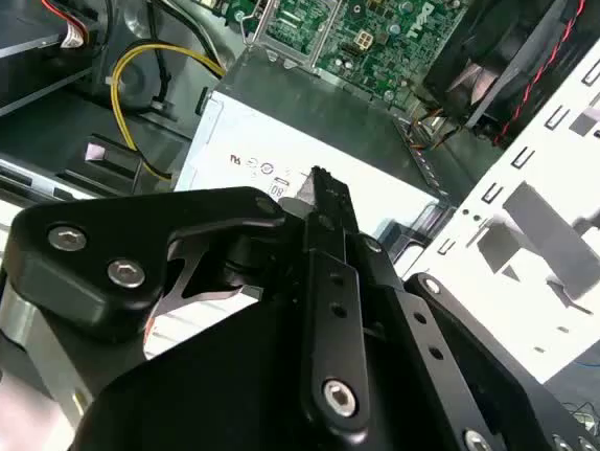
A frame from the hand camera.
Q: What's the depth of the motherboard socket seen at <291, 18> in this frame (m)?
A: The motherboard socket seen at <291, 18> has a depth from the camera of 0.306 meters.
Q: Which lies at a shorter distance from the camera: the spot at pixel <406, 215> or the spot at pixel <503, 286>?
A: Of the spot at pixel <406, 215> and the spot at pixel <503, 286>, the lower depth value goes to the spot at pixel <406, 215>.
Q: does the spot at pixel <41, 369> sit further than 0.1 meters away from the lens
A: no
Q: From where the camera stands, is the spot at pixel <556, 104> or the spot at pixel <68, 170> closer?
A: Between the spot at pixel <556, 104> and the spot at pixel <68, 170>, the one more in the foreground is the spot at pixel <556, 104>.
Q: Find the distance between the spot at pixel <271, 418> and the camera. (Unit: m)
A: In camera coordinates, the spot at pixel <271, 418> has a depth of 0.067 meters.
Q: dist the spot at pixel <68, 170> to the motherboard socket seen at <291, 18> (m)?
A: The direct distance between the spot at pixel <68, 170> and the motherboard socket seen at <291, 18> works out to 0.192 meters.
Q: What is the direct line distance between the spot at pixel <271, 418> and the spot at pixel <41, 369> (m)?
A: The distance separating the spot at pixel <271, 418> and the spot at pixel <41, 369> is roughly 0.045 meters.
